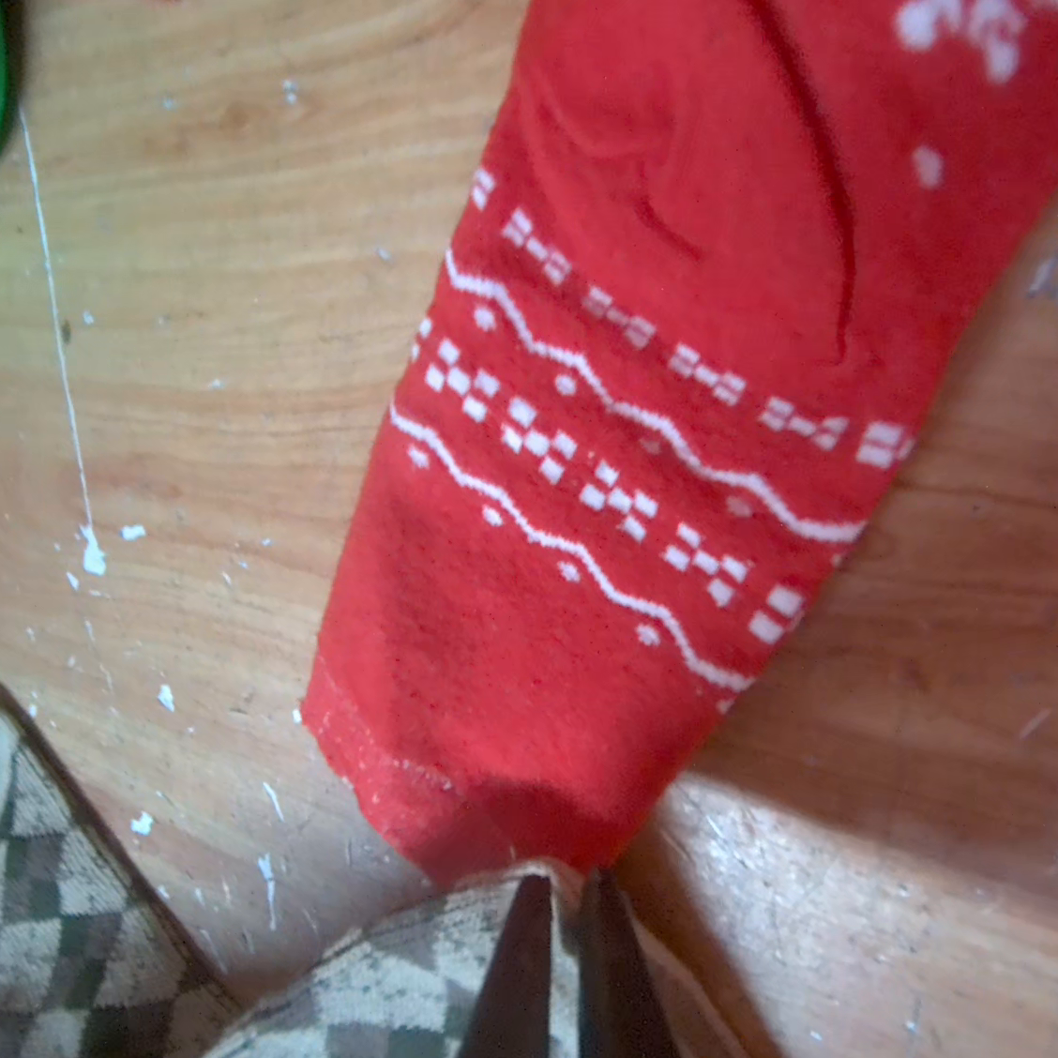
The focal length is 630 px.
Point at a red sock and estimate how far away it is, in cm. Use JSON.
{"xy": [765, 183], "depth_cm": 8.5}
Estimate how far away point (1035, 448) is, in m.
0.086
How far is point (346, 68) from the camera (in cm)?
12.3
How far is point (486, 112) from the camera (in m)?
0.112
